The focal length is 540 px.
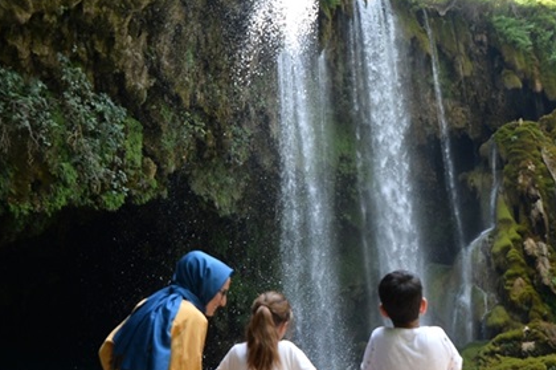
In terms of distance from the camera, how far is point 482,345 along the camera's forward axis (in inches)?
422

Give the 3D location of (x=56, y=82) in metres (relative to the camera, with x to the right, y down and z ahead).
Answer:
(-3.15, -1.49, 8.03)

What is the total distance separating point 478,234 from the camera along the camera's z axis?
15.4m

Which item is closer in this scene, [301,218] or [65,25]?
[65,25]

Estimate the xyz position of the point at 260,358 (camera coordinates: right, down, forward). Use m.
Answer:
(-0.06, 0.67, 2.18)

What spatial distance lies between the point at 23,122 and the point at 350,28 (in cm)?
1020

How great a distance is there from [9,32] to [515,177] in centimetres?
1102

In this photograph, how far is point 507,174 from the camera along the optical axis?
1297 centimetres

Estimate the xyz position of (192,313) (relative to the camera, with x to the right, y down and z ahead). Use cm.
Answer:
(-32, 49, 218)

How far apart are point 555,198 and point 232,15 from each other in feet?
28.3

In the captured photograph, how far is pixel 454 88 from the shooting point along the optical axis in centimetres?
1626

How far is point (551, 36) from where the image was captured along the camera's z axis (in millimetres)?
16353

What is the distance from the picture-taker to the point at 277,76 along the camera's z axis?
44.6 feet

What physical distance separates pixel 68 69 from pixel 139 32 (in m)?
1.74

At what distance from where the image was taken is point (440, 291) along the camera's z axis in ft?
44.7

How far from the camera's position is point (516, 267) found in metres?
11.5

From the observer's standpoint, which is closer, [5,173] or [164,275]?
[5,173]

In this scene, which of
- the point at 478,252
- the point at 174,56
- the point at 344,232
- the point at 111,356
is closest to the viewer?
the point at 111,356

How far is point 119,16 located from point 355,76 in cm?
793

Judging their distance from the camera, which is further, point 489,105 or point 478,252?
point 489,105

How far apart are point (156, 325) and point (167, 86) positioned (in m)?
8.69

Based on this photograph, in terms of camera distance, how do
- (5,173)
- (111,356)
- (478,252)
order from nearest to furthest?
(111,356) → (5,173) → (478,252)

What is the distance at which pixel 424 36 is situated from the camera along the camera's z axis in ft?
52.2
